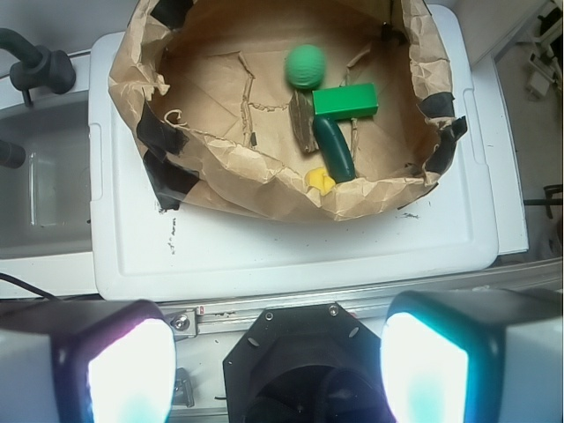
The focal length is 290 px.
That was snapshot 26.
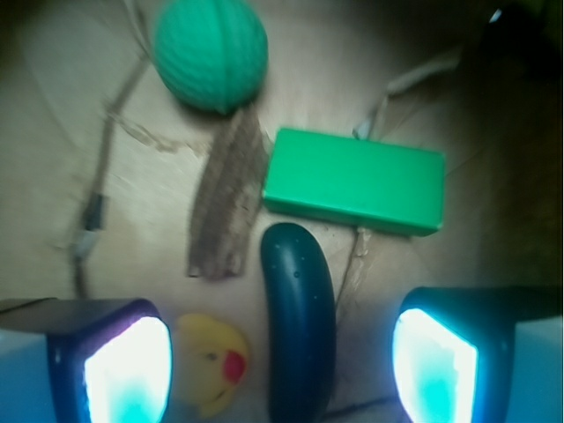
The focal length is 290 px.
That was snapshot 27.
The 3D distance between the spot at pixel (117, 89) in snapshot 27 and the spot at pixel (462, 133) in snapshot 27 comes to 0.140 meters.
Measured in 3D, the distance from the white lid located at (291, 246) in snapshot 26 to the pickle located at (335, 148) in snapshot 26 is 0.102 meters.
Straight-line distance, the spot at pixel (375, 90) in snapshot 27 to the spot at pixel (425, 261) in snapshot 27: 0.070 meters.
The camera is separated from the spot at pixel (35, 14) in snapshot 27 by 0.114 meters.
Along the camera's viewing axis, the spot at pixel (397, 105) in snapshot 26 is 0.283 meters out.
